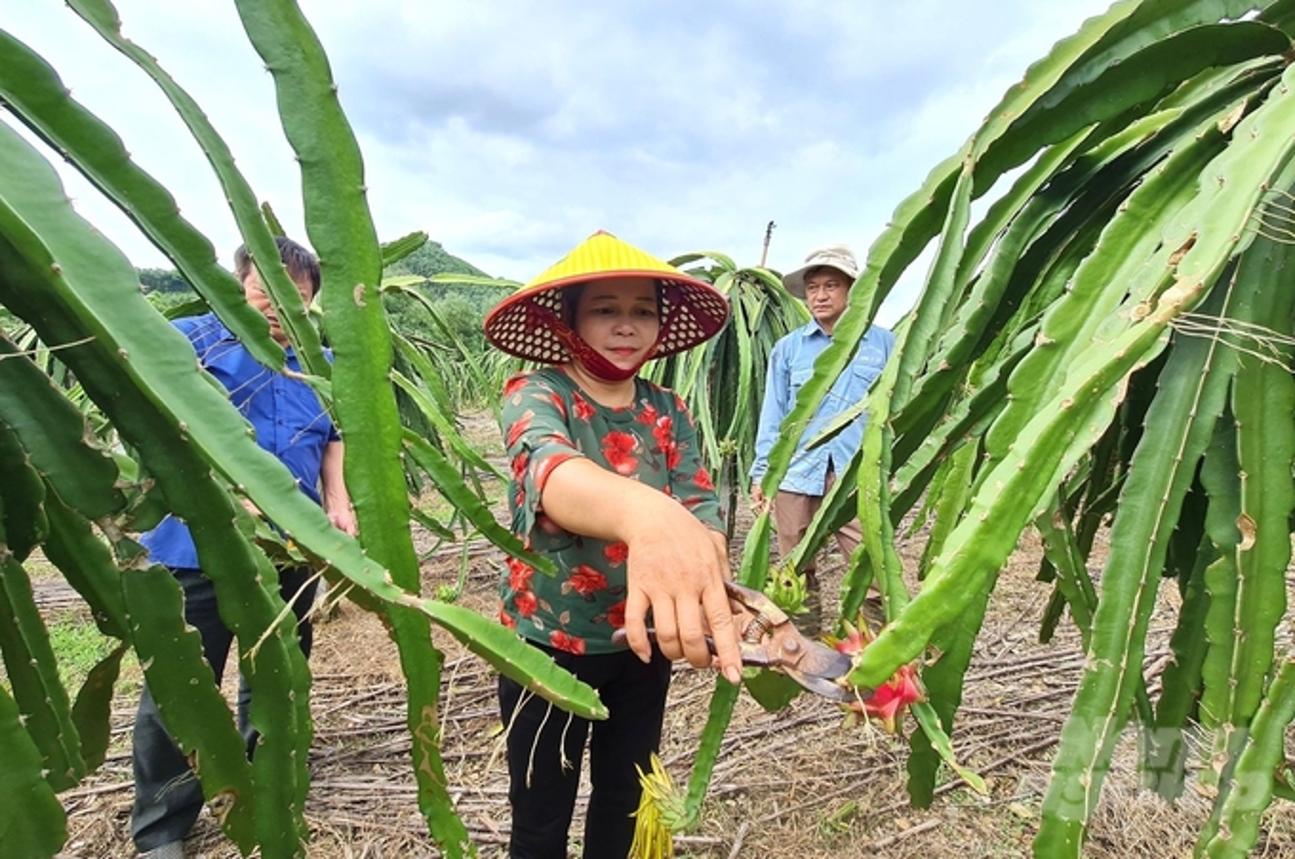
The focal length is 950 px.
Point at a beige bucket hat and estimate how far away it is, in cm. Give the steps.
Pixel: (817, 259)
Endpoints: (783, 284), (854, 254)
Apparent size = √((854 − 783)² + (284 − 254)²) = 77 px
Physical size ≈ 24.1 cm
Depth = focal length × physical size / apparent size = 950 × 24.1 / 77 = 297.3 cm
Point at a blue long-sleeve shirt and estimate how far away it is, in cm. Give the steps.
Pixel: (265, 414)
Endpoints: (195, 568), (288, 347)
Apparent size = √((288 − 195)² + (568 − 347)²) = 240 px
Physical size ≈ 54.2 cm
Depth = focal length × physical size / apparent size = 950 × 54.2 / 240 = 214.5 cm
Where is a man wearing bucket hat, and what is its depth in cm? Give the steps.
Pixel: (842, 395)
Endpoints: (804, 627), (831, 246)
Apparent size = √((831 − 804)² + (627 − 246)²) = 382 px
Physical size ≈ 122.7 cm
Depth = focal length × physical size / apparent size = 950 × 122.7 / 382 = 305.1 cm
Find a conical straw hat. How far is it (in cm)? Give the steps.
Pixel: (598, 263)
Endpoints: (486, 315), (722, 294)
Apparent size = √((722 − 486)² + (315 − 294)²) = 237 px
Physical size ≈ 40.8 cm
Depth = focal length × physical size / apparent size = 950 × 40.8 / 237 = 163.5 cm
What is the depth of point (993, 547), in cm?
90.0
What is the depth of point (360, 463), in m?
0.98
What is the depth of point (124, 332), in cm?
86.7
